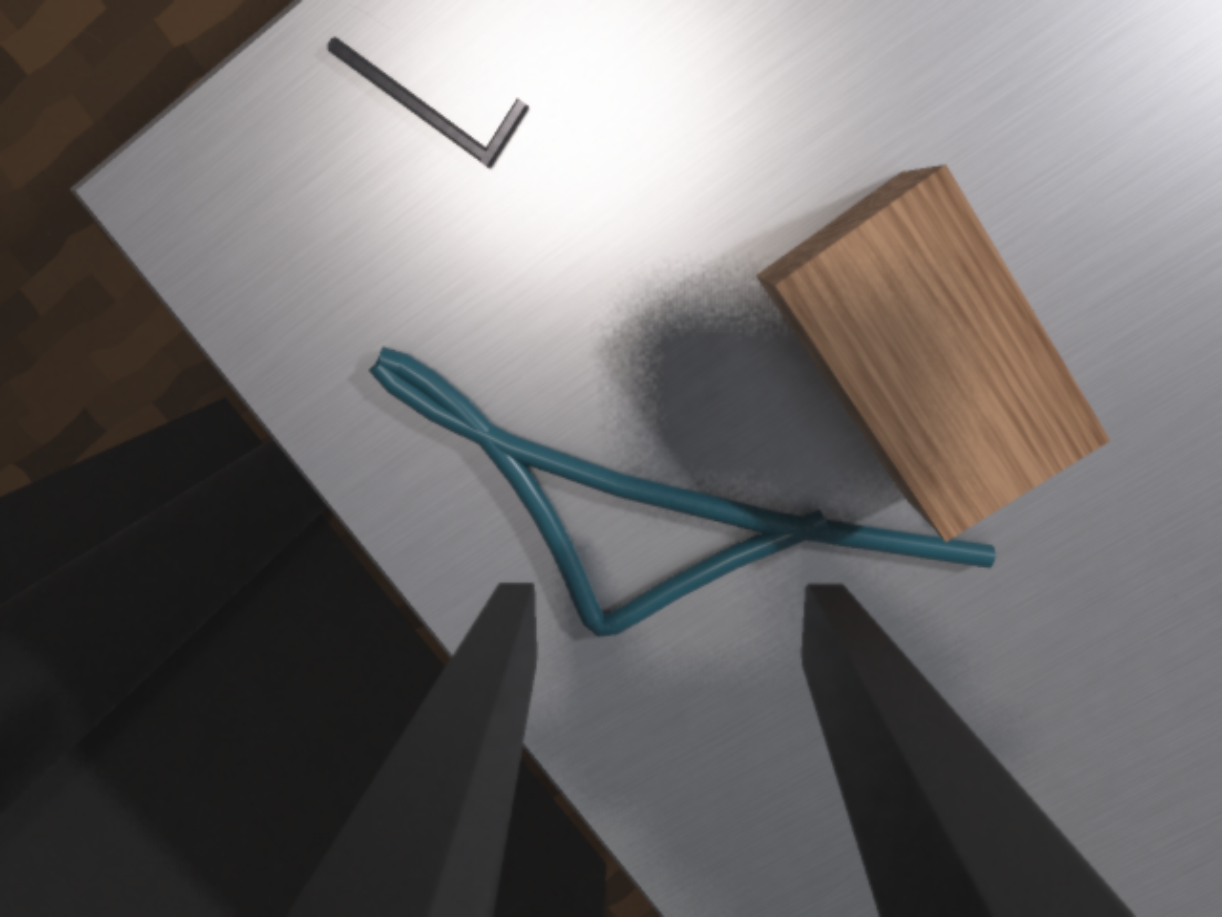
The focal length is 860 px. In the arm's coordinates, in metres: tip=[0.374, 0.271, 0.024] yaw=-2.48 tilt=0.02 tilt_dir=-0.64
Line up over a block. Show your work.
Block: at (934, 350)
Going straight down, the gripper lands at: (660, 507)
Gap right in the image ≈ 0.059 m
Gap up in the image ≈ 0.045 m
Image right, in the arm's axes = (cos(yaw), sin(yaw)) = (cos(-2.48), sin(-2.48)) = (-0.789, -0.614)
Image up, in the arm's axes = (-sin(yaw), cos(yaw)) = (0.614, -0.789)
Move = gap right × image right + gap up × image up = 0.059 × (-0.789, -0.614) + 0.045 × (0.614, -0.789) = (-0.019, -0.072) m
Goal = tip + move = (0.374, 0.271) + (-0.019, -0.072) = (0.355, 0.199) m
Distance to move = √((-0.019)² + (-0.072)²) = 0.074 m
Already lined up (within 0.02 m)? 0.074 ≥ 0.02, so no
